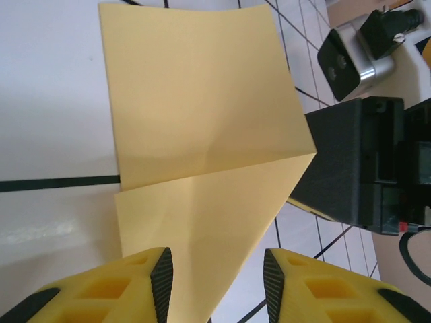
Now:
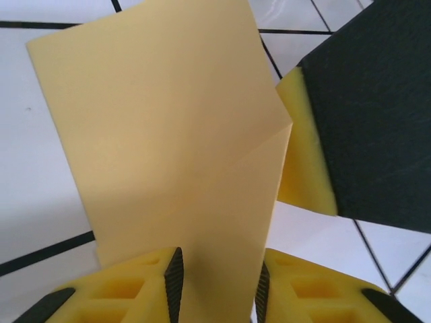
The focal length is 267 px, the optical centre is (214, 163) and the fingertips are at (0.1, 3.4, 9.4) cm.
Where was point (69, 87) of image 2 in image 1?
[124, 53]
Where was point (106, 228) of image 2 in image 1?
[129, 176]
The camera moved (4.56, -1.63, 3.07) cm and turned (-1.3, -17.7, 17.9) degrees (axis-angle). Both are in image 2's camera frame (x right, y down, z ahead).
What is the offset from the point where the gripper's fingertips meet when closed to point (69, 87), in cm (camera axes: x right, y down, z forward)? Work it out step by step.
Same point in image 1: (124, 53)
Lens distortion: small
With the camera's turn undone = (124, 53) rotated by (1.3, 17.7, -17.9) degrees = (180, 73)
Parallax in x = 180 - 69 = 111 px
Pixels from centre = 180 - 214 = -34 px
Depth = (focal length * move right - pixels from centre * move ahead) / parallax = (267 * 4.56 - (-34) * 3.07) / 111 = (1217.52 - (-104.38)) / 111 = 1321.9 / 111 = 11.9 cm
Right of the camera = (x - centre x) * depth / focal length = (69 - 214) * 11.9 / 267 = -6.5 cm
Down from the camera = (y - centre y) * depth / focal length = (87 - 163) * 11.9 / 267 = -3.4 cm
Offset = (right, down, depth) - fingertips = (-6.5, -3.4, 11.9) - (0.1, 3.4, 9.4) = (-6.6, -6.8, 2.5) cm
Between the fingers? no
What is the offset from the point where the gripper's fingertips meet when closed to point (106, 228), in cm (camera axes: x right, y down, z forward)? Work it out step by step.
Same point in image 1: (129, 176)
Lens distortion: small
With the camera's turn undone = (129, 176) rotated by (1.3, 17.7, -17.9) degrees = (220, 181)
Parallax in x = 220 - 106 = 114 px
Pixels from centre = 220 - 214 = 6 px
Depth = (focal length * move right - pixels from centre * move ahead) / parallax = (267 * 4.56 - 6 * 3.07) / 114 = (1217.52 - 18.42) / 114 = 1199.1 / 114 = 10.5 cm
Right of the camera = (x - centre x) * depth / focal length = (106 - 214) * 10.5 / 267 = -4.2 cm
Down from the camera = (y - centre y) * depth / focal length = (228 - 163) * 10.5 / 267 = 2.6 cm
Offset = (right, down, depth) - fingertips = (-4.2, 2.6, 10.5) - (0.1, 3.4, 9.4) = (-4.3, -0.8, 1.1) cm
Between the fingers? maybe
